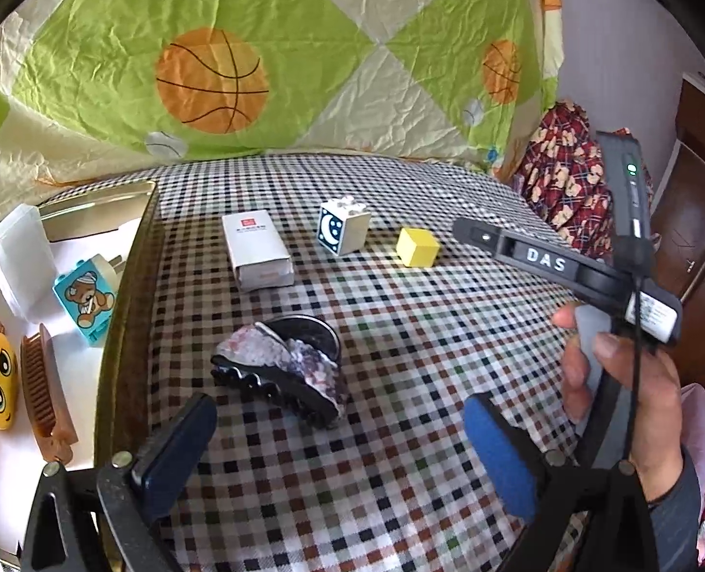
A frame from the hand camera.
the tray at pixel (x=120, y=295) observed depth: 11.5 centimeters.
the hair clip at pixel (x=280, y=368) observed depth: 13.0 centimeters.
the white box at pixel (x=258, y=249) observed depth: 19.9 centimeters.
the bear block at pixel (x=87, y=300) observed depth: 11.6 centimeters.
